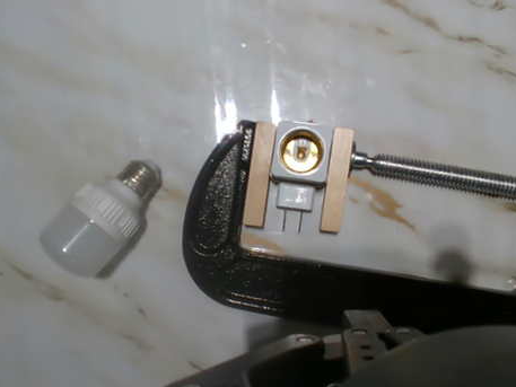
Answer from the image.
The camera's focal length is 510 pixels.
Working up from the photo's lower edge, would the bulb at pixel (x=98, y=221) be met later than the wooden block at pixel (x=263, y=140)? no
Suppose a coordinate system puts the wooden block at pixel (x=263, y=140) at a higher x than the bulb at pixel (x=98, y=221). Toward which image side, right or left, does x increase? right
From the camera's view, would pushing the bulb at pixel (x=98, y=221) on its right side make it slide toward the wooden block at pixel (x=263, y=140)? no
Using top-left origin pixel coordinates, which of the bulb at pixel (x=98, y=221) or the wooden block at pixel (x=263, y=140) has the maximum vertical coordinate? the bulb
